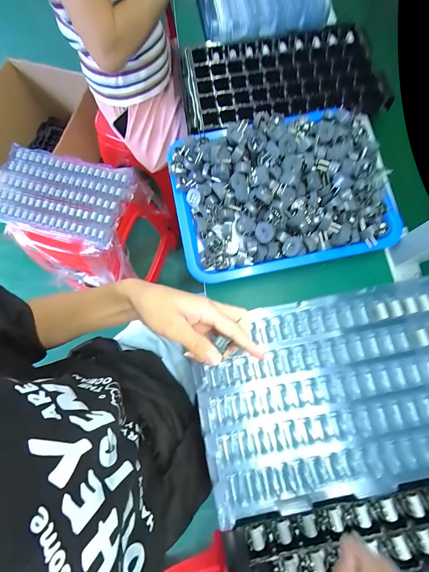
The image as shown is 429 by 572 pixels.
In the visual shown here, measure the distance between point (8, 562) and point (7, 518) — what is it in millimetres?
18

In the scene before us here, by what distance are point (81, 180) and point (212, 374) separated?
65.1 centimetres

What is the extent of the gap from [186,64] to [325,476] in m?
0.67

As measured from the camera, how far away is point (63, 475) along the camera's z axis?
177 millimetres

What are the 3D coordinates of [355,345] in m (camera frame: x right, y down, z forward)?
(0.192, 0.081, 0.346)

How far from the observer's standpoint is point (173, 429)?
41.5 centimetres

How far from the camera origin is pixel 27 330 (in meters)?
0.31

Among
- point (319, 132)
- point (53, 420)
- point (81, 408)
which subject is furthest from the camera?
point (319, 132)

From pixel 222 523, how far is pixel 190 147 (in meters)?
0.50

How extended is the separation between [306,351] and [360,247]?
0.17 meters

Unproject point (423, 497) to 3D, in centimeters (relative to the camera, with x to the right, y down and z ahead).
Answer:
(25.8, 26.0, 31.3)

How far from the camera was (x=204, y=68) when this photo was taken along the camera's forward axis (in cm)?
47.1

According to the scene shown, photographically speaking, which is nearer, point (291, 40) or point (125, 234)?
point (291, 40)

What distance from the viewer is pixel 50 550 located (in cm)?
14.7

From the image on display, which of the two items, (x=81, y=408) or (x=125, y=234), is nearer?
(x=81, y=408)

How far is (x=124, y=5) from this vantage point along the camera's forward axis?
44.3 cm

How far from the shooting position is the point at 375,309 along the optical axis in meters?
0.34

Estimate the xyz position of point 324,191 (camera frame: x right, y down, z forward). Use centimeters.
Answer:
(16.8, -14.5, 38.9)

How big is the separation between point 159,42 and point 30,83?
34.36 inches

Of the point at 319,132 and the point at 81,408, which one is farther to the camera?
the point at 319,132

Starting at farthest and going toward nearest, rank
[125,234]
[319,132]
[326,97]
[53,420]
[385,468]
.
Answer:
[125,234] → [326,97] → [319,132] → [385,468] → [53,420]

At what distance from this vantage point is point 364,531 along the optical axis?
0.30 metres

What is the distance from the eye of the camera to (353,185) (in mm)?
370
